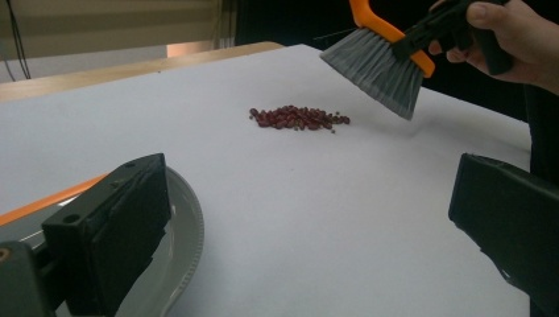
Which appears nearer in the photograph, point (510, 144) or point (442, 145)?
point (442, 145)

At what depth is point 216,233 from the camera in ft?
0.704

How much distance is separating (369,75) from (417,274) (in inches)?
8.82

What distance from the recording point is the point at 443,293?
201 millimetres

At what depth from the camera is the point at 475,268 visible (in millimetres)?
223

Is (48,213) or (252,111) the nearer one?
(48,213)

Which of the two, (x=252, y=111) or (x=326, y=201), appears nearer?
(x=326, y=201)

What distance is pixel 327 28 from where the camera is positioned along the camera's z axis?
115.9 centimetres

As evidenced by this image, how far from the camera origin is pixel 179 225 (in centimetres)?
19.9

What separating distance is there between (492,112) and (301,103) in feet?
1.223

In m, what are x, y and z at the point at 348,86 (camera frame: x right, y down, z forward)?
(0.126, -0.131, 0.520)

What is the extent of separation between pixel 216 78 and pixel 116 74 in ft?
0.496

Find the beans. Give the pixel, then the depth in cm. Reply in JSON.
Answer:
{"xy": [295, 118], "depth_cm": 38.0}

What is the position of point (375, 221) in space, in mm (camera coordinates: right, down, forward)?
(84, 55, 250)

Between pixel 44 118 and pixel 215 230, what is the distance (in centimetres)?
24.0

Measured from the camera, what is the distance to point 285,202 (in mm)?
252

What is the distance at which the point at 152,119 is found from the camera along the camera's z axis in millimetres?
330

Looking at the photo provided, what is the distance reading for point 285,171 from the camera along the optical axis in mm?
289
